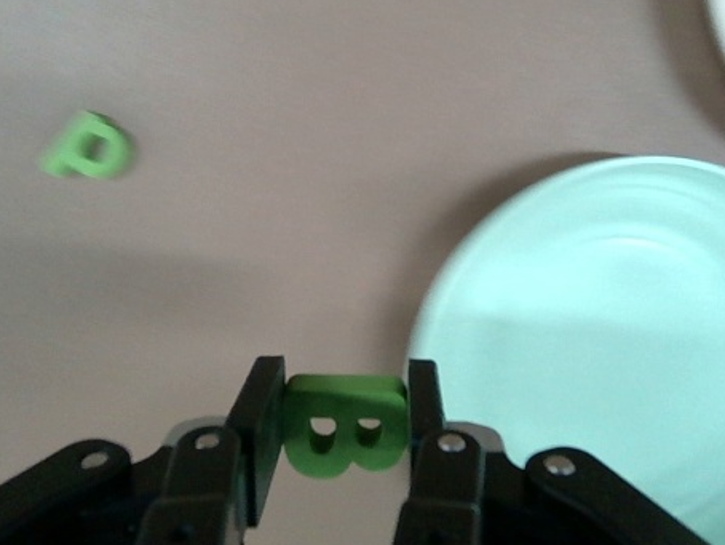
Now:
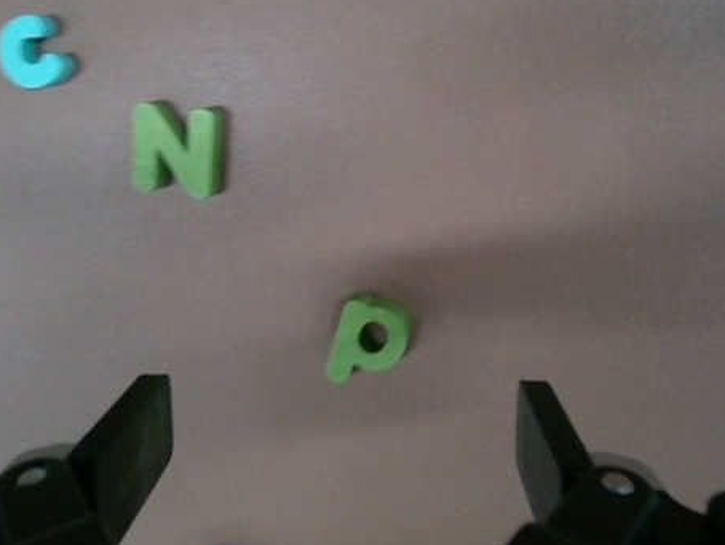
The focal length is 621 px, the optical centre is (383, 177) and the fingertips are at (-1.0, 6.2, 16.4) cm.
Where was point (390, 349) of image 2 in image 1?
[103, 164]
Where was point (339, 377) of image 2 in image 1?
[46, 168]
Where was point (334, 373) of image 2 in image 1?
[44, 162]
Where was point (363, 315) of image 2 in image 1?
[89, 125]
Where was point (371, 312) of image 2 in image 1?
[98, 126]
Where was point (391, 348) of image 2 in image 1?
[104, 164]
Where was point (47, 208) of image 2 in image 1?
out of view
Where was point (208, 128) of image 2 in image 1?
out of view
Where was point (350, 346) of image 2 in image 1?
[68, 145]
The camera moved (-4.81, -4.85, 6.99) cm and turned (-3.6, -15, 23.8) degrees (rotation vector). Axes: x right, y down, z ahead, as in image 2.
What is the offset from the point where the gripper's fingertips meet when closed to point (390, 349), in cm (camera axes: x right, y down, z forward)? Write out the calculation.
In image 1: (103, 164)
Lens distortion: small
With the camera's turn undone = (103, 164) rotated by (3.6, 15, -23.8) degrees = (287, 202)
Parallax in y = 202 - 349 = -147 px
Pixels from centre = 202 - 177 = 25 px
Depth = (focal length * move down - pixels from centre * move ahead) / parallax = (621 * (-4.85) - 25 * 6.99) / (-147) = (-3011.85 - 174.75) / (-147) = -3186.6 / (-147) = 21.7 cm
Right of the camera = (x - centre x) * depth / focal length = (390 - 383) * 21.7 / 621 = 0.2 cm
Down from the camera = (y - centre y) * depth / focal length = (349 - 177) * 21.7 / 621 = 6.0 cm
From the fingertips = (right, down, depth) - fingertips = (0.2, 6.0, 21.7) - (-1.0, 6.2, 16.4) = (1.2, -0.2, 5.3) cm
Between the fingers? no
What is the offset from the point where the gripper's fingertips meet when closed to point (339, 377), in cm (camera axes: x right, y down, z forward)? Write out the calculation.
In image 1: (46, 168)
Lens distortion: small
With the camera's turn undone = (46, 168) rotated by (3.6, 15, -23.8) degrees = (245, 225)
Parallax in y = 225 - 377 = -152 px
Pixels from centre = 225 - 177 = 48 px
Depth = (focal length * move down - pixels from centre * move ahead) / parallax = (621 * (-4.85) - 48 * 6.99) / (-152) = (-3011.85 - 335.52) / (-152) = -3347.37 / (-152) = 22.0 cm
Right of the camera = (x - centre x) * depth / focal length = (339 - 383) * 22.0 / 621 = -1.6 cm
Down from the camera = (y - centre y) * depth / focal length = (377 - 177) * 22.0 / 621 = 7.1 cm
From the fingertips = (right, down, depth) - fingertips = (-1.6, 7.1, 22.0) - (-1.0, 6.2, 16.4) = (-0.6, 0.9, 5.6) cm
Between the fingers? no
